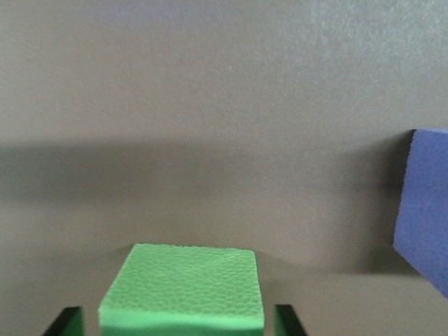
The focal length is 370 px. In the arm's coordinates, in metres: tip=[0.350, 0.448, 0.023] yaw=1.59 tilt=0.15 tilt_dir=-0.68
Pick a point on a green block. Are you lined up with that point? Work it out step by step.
Green block: at (181, 315)
Going straight down, the gripper lands at: (179, 313)
Offset right in the picture ≈ 0.006 m
Offset up in the picture ≈ 0.022 m
Picture right, in the arm's axes = (cos(yaw), sin(yaw)) = (cos(1.59), sin(1.59)) = (-0.019, 1.000)
Picture up, in the arm's axes = (-sin(yaw), cos(yaw)) = (-1.000, -0.019)
Move = offset right * picture right + offset up * picture up = 0.006 * (-0.019, 1.000) + 0.022 * (-1.000, -0.019) = (-0.022, 0.006) m
New position = tip + move = (0.350, 0.448) + (-0.022, 0.006) = (0.328, 0.454) m
Distance to move = sqrt((-0.022)^2 + 0.006^2) = 0.023 m
Lined up (within 0.02 m)? 0.023 >= 0.02, so no
